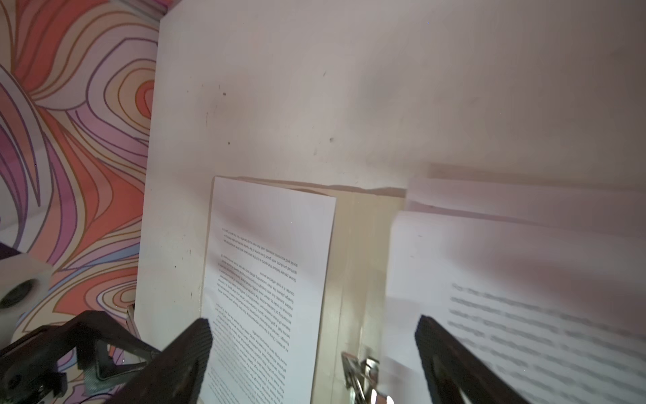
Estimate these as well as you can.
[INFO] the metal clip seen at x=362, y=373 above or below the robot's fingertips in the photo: below
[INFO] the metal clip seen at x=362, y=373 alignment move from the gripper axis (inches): right: 1.5; down: 3.5
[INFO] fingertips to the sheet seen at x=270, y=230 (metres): 0.149
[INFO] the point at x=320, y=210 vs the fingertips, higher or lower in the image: higher
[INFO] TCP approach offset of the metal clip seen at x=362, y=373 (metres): 0.031
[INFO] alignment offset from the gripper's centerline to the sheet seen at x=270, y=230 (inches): left: 1.6; down: 1.7
